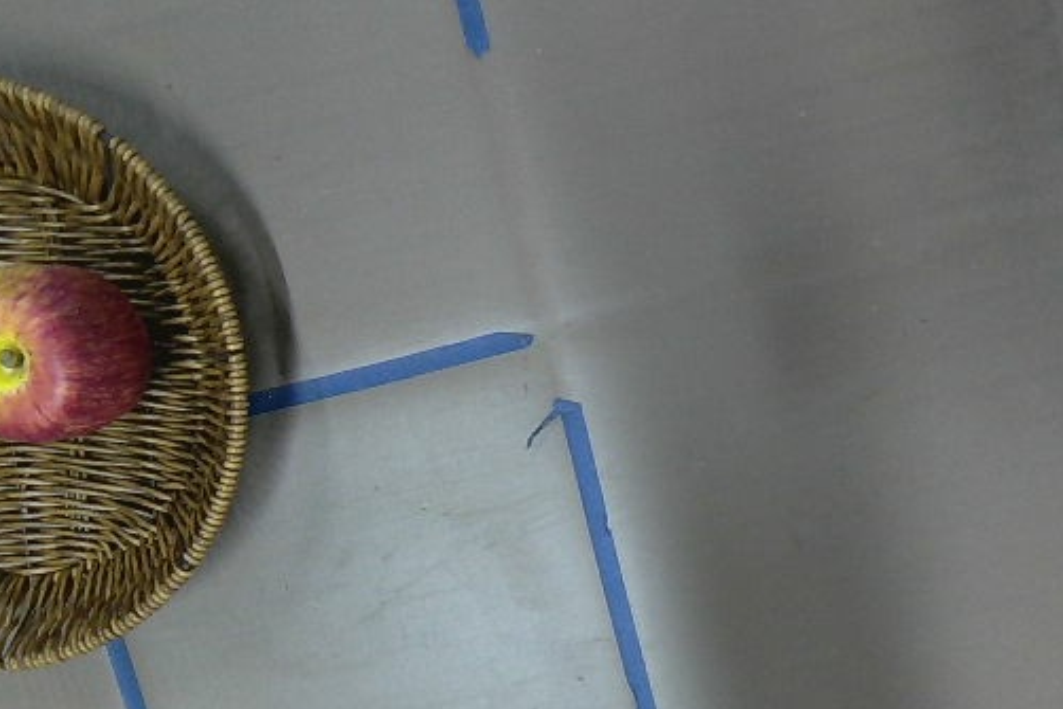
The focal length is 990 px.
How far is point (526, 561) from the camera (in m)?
0.45
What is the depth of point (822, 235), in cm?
42.5
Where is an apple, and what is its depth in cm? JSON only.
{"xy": [51, 354], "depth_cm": 38.7}
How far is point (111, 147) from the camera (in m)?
0.40
